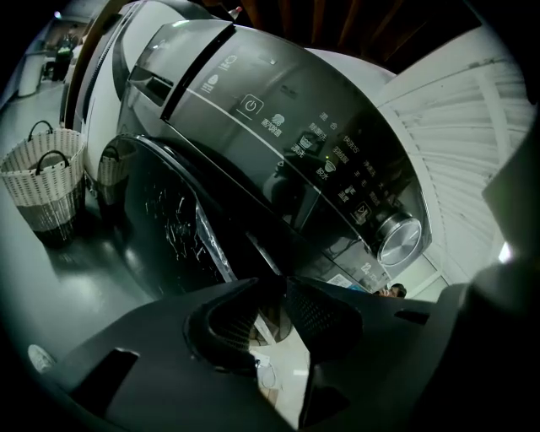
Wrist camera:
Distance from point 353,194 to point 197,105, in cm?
16.6 centimeters.

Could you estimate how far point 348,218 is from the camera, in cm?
11.1 centimeters.

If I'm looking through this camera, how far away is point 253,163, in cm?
10.4 centimeters.

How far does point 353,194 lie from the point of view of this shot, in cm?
10.1 centimeters.

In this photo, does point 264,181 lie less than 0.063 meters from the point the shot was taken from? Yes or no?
No.

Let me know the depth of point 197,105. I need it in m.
0.088 meters.

